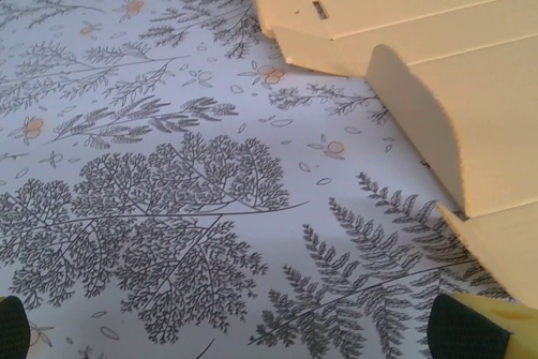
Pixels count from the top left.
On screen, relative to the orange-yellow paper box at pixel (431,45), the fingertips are lower.
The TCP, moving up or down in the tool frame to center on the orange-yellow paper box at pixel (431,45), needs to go 28 mm up.
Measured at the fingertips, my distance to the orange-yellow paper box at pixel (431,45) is 215 mm.
